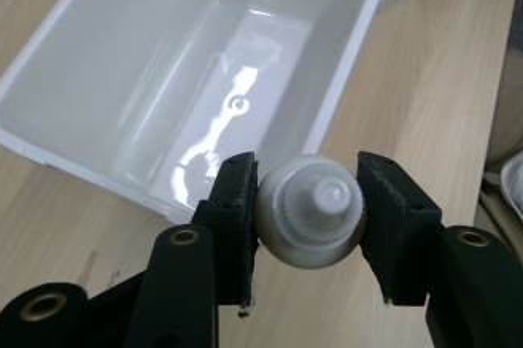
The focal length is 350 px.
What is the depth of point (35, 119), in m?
0.219
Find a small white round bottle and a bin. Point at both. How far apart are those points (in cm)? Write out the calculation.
Small white round bottle: pixel (310, 221), depth ≈ 8.1 cm
Bin: pixel (99, 69), depth ≈ 26.0 cm
Gap in the image plane ≈ 16.5 cm
Depth gap = 26.0 - 8.1 = 17.9 cm
Total distance = √(gap in the image plane² + depth gap²) = √(16.5² + 17.9²) = 24.3 cm
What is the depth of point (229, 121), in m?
0.325
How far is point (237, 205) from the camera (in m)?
0.077
